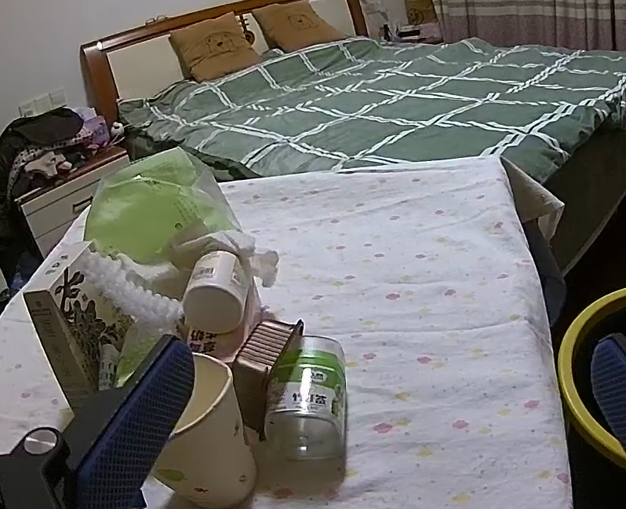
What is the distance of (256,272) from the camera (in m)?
0.406

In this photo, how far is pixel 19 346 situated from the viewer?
18.21 inches

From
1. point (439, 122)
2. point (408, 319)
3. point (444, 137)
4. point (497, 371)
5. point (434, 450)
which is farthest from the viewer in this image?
point (439, 122)

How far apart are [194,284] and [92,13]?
2472 millimetres

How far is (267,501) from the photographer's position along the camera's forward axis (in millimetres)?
270

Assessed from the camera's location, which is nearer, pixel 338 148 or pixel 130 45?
pixel 338 148

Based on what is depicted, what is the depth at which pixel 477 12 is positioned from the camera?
300.3 cm

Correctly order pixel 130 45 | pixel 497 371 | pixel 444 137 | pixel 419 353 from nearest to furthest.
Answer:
pixel 497 371
pixel 419 353
pixel 444 137
pixel 130 45

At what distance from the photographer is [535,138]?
1056mm

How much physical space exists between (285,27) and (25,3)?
1.563 metres

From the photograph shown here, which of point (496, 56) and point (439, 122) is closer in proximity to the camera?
point (439, 122)

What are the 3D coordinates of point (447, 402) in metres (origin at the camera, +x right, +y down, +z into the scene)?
(0.088, 0.102, 0.306)

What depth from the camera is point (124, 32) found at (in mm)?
2259

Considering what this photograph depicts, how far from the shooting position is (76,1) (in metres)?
2.065

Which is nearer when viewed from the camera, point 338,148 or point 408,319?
point 408,319

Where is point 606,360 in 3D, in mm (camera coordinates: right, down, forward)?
(67, 27, 96)

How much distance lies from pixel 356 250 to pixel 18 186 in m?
1.956

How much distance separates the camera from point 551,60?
5.972 ft

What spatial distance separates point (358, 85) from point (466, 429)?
6.343 ft

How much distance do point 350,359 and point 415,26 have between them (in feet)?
12.165

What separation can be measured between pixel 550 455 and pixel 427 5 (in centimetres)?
376.5

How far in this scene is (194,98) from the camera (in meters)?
2.181

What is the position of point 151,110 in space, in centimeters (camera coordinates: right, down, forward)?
(-82.7, -69.2, 224.2)
